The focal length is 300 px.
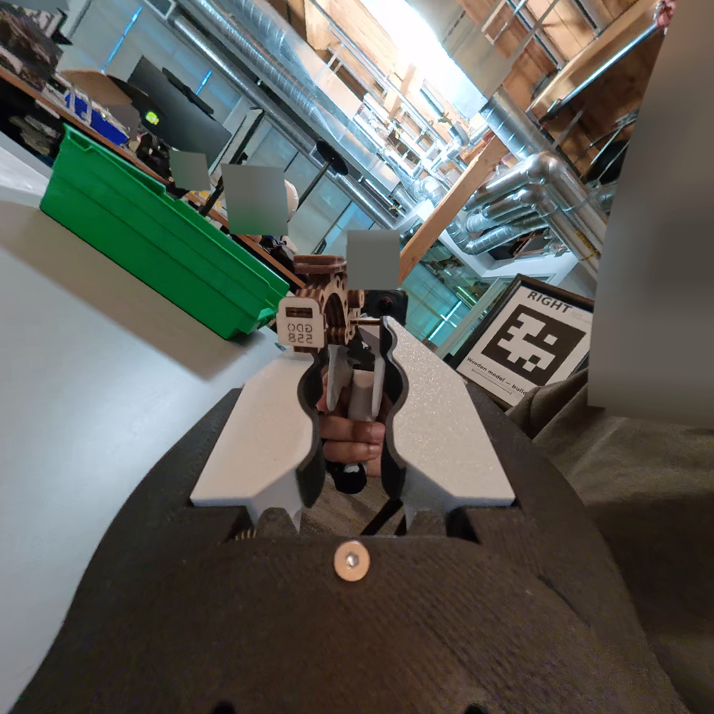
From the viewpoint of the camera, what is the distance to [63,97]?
207.2 centimetres

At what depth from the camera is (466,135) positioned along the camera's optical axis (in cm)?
257.0

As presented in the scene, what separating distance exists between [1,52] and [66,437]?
8.556 ft

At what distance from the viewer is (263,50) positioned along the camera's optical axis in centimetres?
419.6

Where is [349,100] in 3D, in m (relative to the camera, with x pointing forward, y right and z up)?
(4.004, -0.102, 3.427)

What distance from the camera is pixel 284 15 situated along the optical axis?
13.474ft

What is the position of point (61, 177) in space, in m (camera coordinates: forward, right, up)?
(0.354, -0.349, 0.211)

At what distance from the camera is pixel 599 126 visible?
8.344 ft

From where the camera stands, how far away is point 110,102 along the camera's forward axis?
198.0 centimetres

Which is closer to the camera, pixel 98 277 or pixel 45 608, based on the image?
pixel 45 608

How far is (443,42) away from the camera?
2.016 m

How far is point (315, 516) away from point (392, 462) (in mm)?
1543

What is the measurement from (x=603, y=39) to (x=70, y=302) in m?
3.133

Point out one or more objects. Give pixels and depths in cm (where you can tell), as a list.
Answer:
- green bin (154, 239): 37.6 cm
- metal pin (367, 320): 16.9 cm
- framed marker sign (533, 344): 67.8 cm
- small wooden model (332, 305)

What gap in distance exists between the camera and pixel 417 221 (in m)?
4.380

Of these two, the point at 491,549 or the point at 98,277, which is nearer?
the point at 491,549

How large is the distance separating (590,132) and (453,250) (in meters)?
1.813

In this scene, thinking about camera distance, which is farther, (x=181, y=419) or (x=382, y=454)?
(x=181, y=419)
